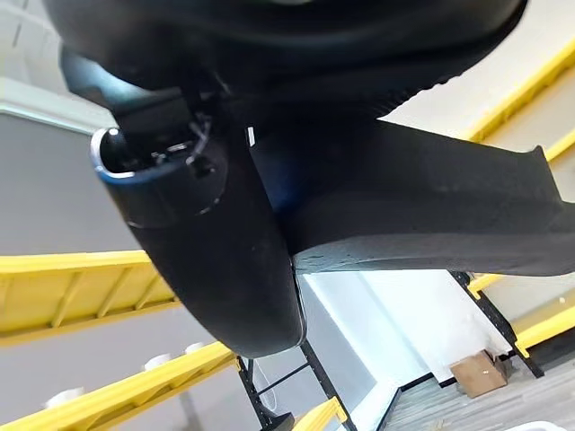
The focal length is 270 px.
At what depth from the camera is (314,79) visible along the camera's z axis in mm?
62

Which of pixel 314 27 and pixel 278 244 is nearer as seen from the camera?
pixel 314 27

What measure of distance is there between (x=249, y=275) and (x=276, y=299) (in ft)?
0.048

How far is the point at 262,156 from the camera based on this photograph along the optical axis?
0.316 ft

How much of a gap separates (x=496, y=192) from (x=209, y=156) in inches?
5.25

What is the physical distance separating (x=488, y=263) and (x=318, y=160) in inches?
4.84

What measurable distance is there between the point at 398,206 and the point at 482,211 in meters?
0.052

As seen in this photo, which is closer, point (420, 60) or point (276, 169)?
point (420, 60)

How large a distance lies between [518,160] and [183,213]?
0.164 meters

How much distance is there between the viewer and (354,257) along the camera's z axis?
10.9 centimetres

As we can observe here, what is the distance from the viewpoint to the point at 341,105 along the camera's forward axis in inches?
2.91

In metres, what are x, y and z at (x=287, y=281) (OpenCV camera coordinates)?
(0.000, 0.019, 0.088)

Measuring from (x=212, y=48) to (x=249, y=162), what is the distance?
26 mm

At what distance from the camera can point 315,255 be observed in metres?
0.099

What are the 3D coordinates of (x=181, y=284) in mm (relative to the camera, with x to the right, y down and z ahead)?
(-30, 17, 77)

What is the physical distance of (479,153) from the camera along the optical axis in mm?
125

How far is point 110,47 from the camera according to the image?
0.162ft

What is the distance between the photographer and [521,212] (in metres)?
0.144

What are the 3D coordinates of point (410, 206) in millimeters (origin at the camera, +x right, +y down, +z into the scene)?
(45, -6, 101)

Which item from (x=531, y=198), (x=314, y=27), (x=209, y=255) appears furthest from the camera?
(x=531, y=198)

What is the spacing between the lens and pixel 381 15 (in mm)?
50

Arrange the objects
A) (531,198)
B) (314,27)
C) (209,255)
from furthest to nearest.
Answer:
(531,198) → (209,255) → (314,27)
